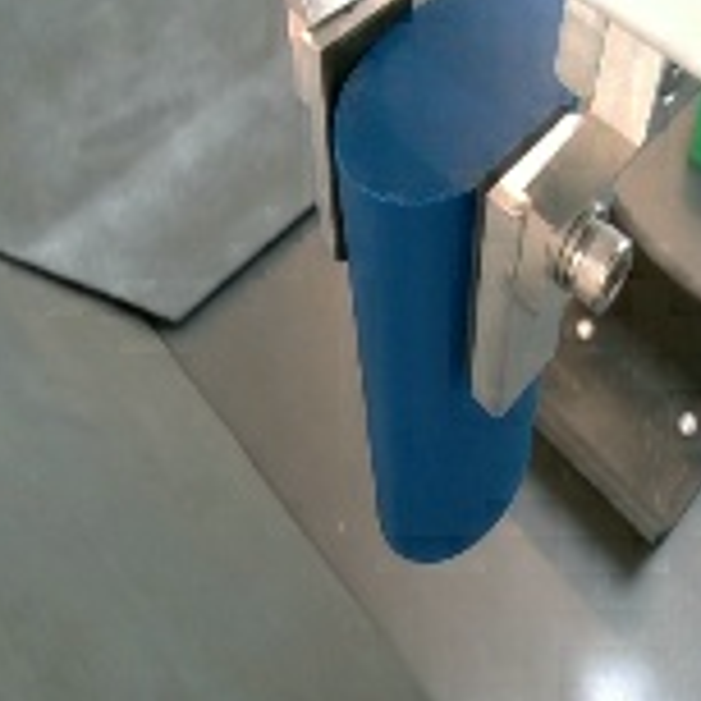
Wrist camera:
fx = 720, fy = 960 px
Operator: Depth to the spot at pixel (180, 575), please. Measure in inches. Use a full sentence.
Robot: The estimated depth of the spot at pixel (180, 575) from the camera is 12.8 in.
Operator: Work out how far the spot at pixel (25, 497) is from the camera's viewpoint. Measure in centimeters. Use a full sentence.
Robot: The spot at pixel (25, 497) lies at roughly 31.4 cm from the camera.
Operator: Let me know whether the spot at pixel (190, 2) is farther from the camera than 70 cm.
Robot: no
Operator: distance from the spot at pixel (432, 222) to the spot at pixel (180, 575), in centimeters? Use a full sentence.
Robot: The segment joining the spot at pixel (432, 222) and the spot at pixel (180, 575) has a length of 24.7 cm.
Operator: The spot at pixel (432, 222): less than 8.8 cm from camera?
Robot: no
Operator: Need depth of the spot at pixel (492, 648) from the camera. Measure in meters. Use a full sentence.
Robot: The spot at pixel (492, 648) has a depth from the camera of 0.366 m.
